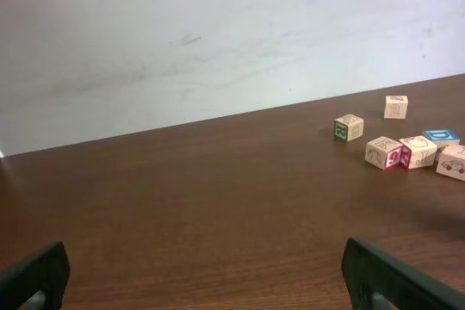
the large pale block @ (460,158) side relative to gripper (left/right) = Right
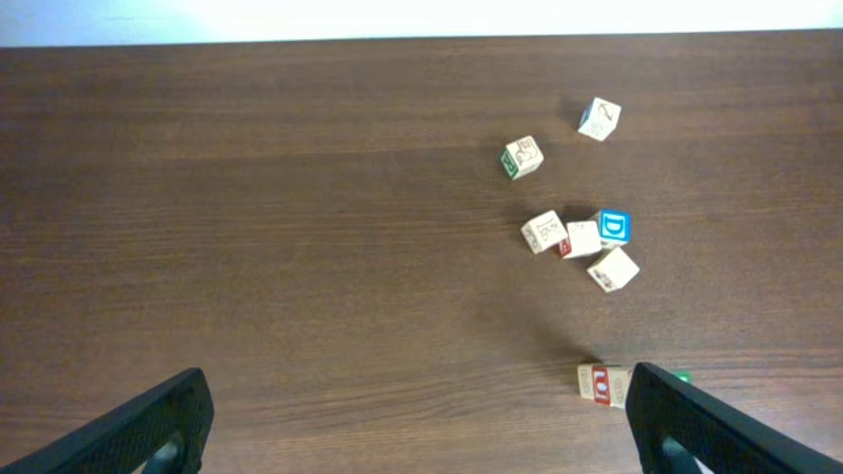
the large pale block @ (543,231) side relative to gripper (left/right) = Right
